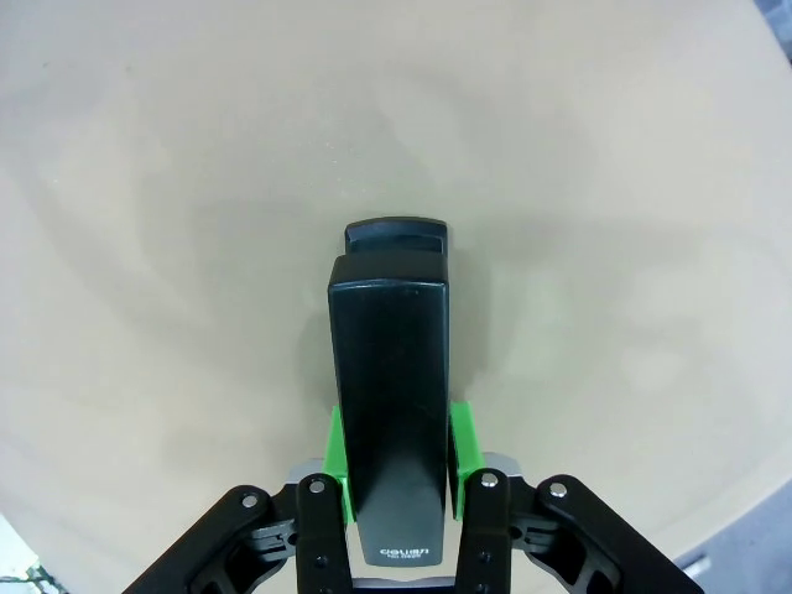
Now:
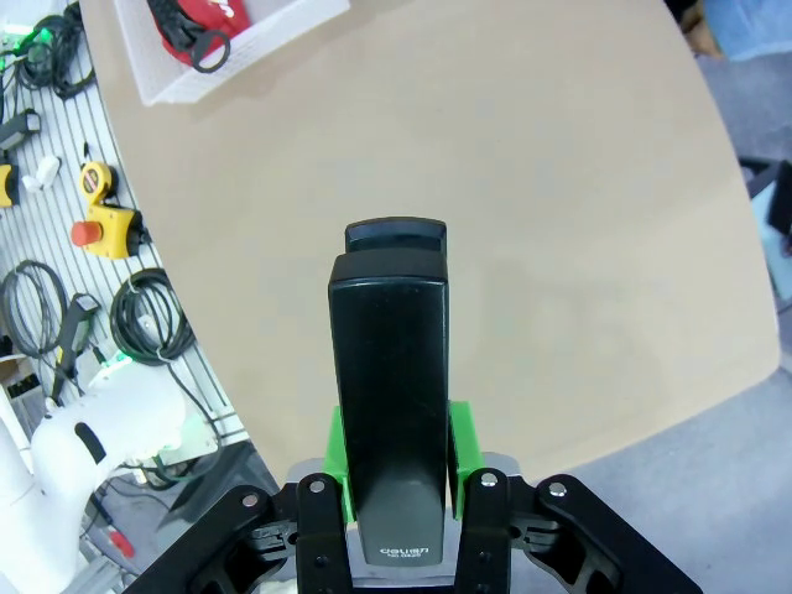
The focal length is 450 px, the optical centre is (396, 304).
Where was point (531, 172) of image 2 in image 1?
[191, 101]
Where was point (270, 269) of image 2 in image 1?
out of view
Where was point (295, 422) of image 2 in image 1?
[73, 567]
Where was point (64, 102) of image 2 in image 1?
out of view
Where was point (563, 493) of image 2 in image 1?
on the gripper
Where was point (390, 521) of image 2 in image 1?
moved
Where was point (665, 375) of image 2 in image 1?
[642, 492]
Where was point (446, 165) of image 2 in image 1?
[61, 152]
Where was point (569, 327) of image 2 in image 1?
hidden
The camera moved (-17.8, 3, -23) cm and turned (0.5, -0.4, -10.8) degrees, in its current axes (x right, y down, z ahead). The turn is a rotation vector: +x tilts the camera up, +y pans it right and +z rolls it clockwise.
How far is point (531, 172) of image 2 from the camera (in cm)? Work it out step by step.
Match in image 1: (191, 101)
Lens distortion: too large to triangulate
Estimated depth ~ 37.3 cm
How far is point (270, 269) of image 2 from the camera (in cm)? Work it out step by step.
Match in image 1: out of view, so can't triangulate
Estimated depth ~ 43.7 cm
